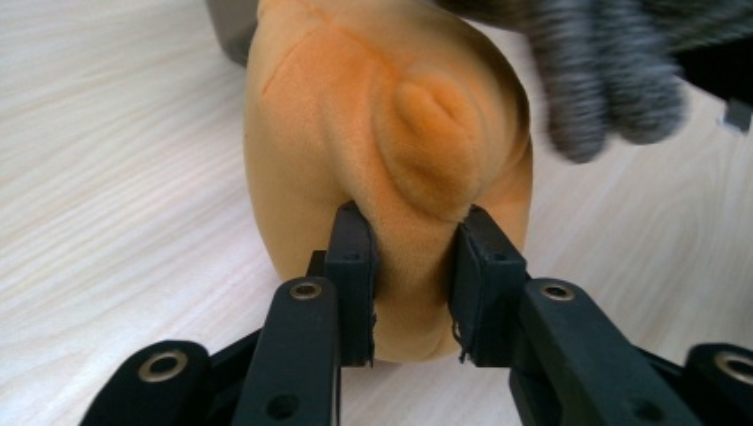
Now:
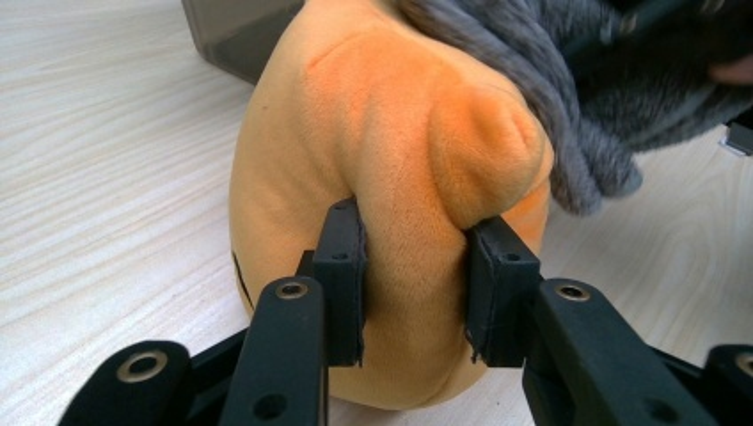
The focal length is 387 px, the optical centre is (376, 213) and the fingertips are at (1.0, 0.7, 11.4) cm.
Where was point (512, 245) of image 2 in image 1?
[513, 258]
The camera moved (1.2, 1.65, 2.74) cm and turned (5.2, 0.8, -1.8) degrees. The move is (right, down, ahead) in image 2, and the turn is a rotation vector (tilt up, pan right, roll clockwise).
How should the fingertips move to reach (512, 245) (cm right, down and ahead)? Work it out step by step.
Same point in image 1: (513, 258)
Lens distortion: small
With the camera's turn undone = (513, 258) rotated by (-5.2, -0.8, 1.8) degrees = (507, 298)
Shift in y = 298 − 245 = 53 px
Pixels from centre = 298 − 213 = 85 px
Depth = (focal length × move down − pixels from centre × move ahead) ÷ shift = (387 × 1.65 − 85 × 2.74) ÷ 53 = (638.55 − 232.9) ÷ 53 = 405.65 ÷ 53 = 7.7 cm
Right of the camera = (x − centre x) × depth ÷ focal length = (512 − 376) × 7.7 ÷ 387 = 2.7 cm
Down from the camera = (y − centre y) × depth ÷ focal length = (245 − 213) × 7.7 ÷ 387 = 0.6 cm
From the fingertips = (right, down, depth) − fingertips = (2.7, 0.6, 7.7) − (1.0, 0.7, 11.4) = (1.7, -0.1, -3.7) cm
Between the fingers? maybe
